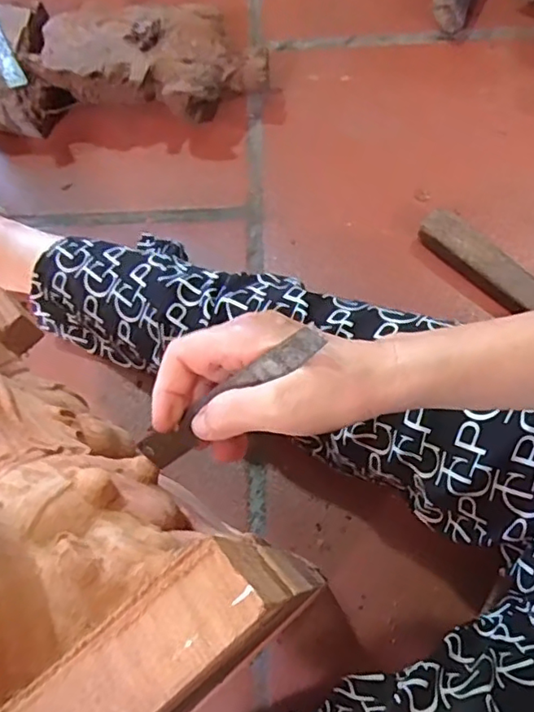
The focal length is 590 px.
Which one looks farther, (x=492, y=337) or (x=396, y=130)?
(x=396, y=130)

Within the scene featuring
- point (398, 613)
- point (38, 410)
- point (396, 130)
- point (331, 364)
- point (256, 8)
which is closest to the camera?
point (331, 364)

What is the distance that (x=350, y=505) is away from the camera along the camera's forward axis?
609 mm

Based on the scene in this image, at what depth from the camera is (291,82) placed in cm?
81.5

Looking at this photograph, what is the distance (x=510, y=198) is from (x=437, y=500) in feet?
1.439

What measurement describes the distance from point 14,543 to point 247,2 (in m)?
0.822

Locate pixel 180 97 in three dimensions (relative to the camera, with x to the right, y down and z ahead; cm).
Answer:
(-9.3, -29.3, 72.7)

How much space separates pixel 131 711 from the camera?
0.196 m

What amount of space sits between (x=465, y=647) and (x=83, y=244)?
526 millimetres

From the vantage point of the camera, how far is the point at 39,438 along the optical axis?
392 millimetres

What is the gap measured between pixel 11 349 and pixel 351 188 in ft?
1.439

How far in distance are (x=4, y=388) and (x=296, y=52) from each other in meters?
0.640

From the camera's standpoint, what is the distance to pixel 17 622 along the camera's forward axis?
0.252 m

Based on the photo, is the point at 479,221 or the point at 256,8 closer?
the point at 479,221

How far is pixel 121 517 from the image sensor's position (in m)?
0.309

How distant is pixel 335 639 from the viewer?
1.833ft

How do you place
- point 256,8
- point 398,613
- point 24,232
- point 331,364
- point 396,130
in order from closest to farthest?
point 331,364, point 398,613, point 24,232, point 396,130, point 256,8

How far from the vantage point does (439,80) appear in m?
0.773

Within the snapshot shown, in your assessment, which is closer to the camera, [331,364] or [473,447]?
[331,364]

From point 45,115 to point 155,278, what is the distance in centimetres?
34.1

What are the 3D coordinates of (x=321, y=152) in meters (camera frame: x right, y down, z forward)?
(0.075, -0.257, 0.775)

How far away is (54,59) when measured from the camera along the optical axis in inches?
29.53

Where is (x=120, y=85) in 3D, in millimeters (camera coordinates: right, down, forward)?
(-166, -314, 759)
